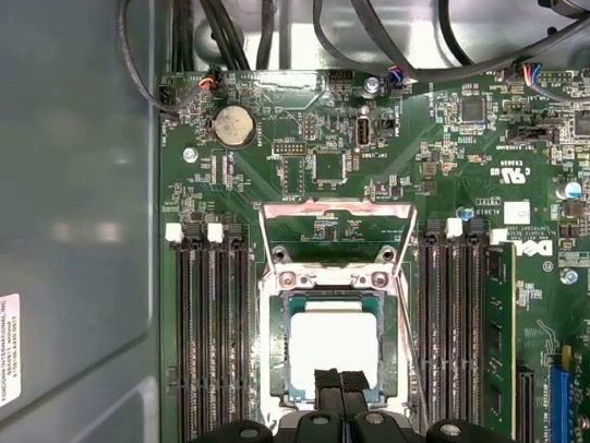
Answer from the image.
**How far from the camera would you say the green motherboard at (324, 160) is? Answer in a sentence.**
The depth is 0.223 m.

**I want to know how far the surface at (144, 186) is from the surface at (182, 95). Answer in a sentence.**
It's about 0.052 m.

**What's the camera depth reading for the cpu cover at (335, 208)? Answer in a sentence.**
Its depth is about 0.221 m.

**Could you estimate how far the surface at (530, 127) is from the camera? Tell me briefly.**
Depth: 0.206 m.

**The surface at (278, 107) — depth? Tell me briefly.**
Looks like 0.224 m.

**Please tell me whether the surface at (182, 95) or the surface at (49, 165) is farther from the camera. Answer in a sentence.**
The surface at (182, 95) is further away.

